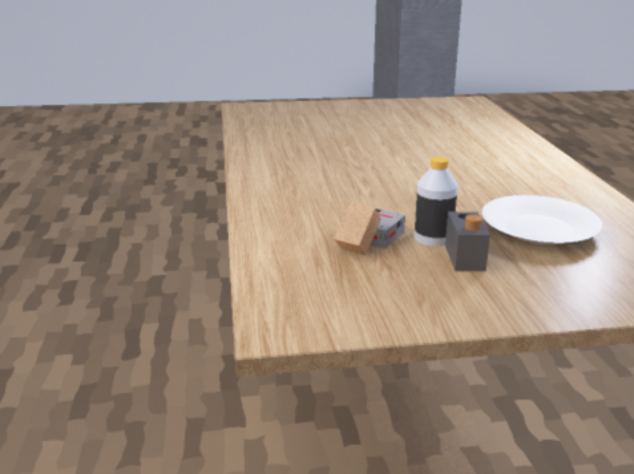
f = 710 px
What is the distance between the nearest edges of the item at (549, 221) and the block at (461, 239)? 4.6 centimetres
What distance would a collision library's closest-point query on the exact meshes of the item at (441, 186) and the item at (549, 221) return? 6.2 centimetres
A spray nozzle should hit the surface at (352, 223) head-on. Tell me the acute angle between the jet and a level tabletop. 48 degrees
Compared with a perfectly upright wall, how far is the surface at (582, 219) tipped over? 62 degrees
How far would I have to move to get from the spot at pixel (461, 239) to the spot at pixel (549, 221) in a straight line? 28.5 centimetres
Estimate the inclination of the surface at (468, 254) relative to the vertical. 0 degrees
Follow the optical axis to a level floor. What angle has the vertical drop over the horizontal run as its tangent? 25 degrees
